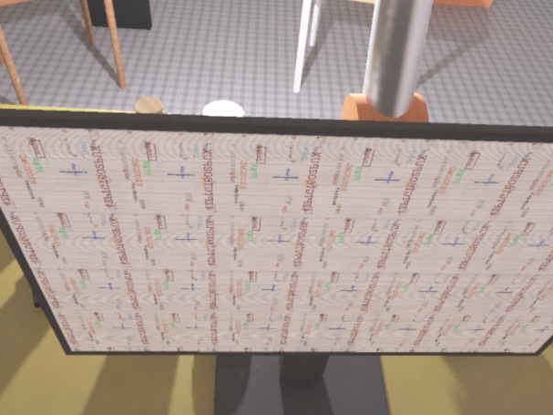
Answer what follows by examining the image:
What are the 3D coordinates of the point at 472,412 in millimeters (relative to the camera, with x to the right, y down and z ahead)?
(252, 264, 667)

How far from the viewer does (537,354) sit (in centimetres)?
61.0

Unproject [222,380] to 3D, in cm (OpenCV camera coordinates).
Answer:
(-6.9, 22.2, 66.0)

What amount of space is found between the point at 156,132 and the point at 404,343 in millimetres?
384

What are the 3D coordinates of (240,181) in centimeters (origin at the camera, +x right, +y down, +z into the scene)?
(-2.6, -1.9, 37.4)

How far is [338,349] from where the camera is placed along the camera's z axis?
0.583 metres

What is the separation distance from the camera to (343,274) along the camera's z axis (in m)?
0.468

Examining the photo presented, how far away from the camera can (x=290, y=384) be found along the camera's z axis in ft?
2.177

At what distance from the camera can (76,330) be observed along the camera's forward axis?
1.739 feet

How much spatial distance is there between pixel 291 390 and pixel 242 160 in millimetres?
404

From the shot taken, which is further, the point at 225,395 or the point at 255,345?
the point at 225,395

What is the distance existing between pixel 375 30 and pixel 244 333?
422 millimetres

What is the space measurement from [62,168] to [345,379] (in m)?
0.470

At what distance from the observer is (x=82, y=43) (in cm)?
229.0

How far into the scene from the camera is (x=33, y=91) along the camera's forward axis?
2.039m

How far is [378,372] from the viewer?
0.683 meters

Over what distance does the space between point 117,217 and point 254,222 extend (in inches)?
4.19

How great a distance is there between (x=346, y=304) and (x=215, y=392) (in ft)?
0.808

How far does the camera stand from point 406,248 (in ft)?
1.451
